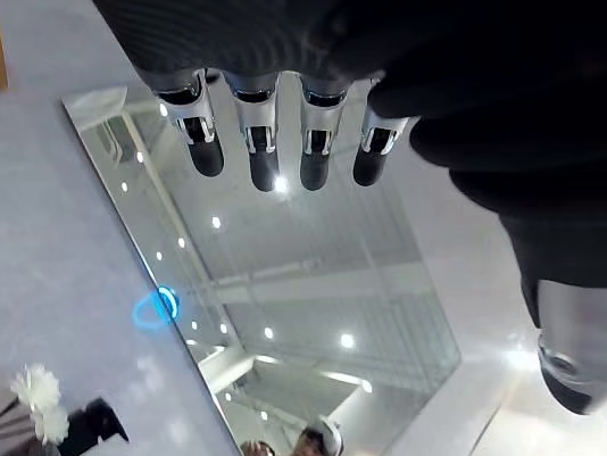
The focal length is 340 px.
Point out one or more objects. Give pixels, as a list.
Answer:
- mirror (297, 292)

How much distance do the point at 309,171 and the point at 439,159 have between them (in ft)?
0.43

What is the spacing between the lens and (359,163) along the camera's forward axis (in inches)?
7.71

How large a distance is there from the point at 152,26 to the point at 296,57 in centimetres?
2.7

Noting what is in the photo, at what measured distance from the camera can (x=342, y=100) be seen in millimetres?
152

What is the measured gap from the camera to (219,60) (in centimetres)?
8.2

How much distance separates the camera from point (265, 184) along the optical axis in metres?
0.19

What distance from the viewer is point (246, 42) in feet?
0.22

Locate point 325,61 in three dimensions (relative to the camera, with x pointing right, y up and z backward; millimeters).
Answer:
(4, 31, -65)

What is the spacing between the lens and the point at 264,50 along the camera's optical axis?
0.231 ft

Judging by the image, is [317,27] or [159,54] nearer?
[317,27]

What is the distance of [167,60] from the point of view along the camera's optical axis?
0.291 ft

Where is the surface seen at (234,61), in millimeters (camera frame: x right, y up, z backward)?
(-16, 38, -81)

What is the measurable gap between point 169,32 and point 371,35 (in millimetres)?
39

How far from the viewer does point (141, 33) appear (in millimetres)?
70

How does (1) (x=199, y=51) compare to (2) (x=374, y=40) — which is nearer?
(2) (x=374, y=40)
